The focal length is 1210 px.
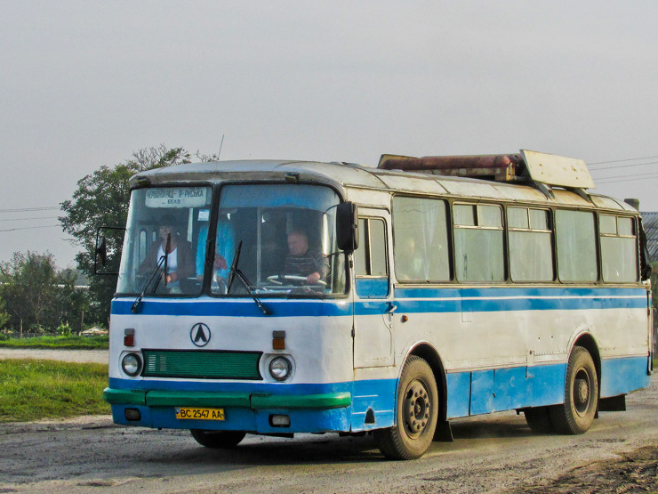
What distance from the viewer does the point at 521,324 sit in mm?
14607

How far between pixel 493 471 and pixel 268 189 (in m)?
3.44

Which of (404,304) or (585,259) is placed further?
(585,259)

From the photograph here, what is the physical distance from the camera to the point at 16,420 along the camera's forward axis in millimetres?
16611

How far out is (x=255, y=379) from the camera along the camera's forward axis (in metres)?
11.2

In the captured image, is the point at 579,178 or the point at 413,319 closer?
the point at 413,319

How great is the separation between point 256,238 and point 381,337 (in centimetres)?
160

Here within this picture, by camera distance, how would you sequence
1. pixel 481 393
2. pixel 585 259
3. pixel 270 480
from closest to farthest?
pixel 270 480 < pixel 481 393 < pixel 585 259

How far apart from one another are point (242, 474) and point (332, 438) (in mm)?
3716

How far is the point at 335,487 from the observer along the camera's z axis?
10.4 m

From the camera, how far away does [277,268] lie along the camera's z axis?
37.3 feet

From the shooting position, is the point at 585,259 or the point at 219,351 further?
the point at 585,259

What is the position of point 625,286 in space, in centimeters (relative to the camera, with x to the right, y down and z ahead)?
(429, 57, 1746)

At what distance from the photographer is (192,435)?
14.0 metres

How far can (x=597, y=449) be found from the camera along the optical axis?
1353 centimetres

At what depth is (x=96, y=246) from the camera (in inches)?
499

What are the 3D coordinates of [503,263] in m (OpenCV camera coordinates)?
(2.09, 0.19, 14.49)

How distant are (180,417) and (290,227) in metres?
2.06

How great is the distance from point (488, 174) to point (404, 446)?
469 cm

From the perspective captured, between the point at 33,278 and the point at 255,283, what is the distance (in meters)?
58.6

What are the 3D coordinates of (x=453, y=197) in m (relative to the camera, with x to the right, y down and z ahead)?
(1.41, -0.56, 13.67)

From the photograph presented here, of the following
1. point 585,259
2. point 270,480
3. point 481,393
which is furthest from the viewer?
point 585,259

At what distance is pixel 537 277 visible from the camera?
1517 centimetres
